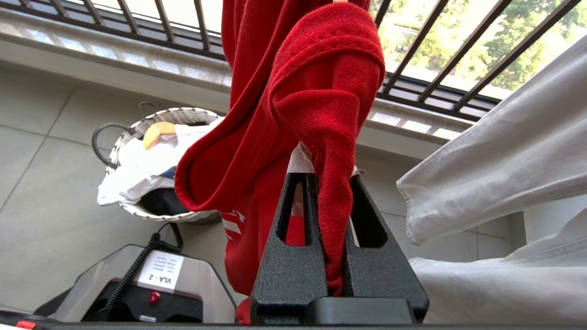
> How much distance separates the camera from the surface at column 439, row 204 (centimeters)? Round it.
I'd estimate 60cm.
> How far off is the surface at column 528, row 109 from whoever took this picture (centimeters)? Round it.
Maybe 43cm.
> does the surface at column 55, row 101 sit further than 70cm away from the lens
Yes
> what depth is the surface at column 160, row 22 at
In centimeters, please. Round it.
About 98cm.
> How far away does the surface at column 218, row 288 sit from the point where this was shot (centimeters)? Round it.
It's 86cm away.
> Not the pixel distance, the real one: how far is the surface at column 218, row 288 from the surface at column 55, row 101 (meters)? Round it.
Estimated: 1.09m.
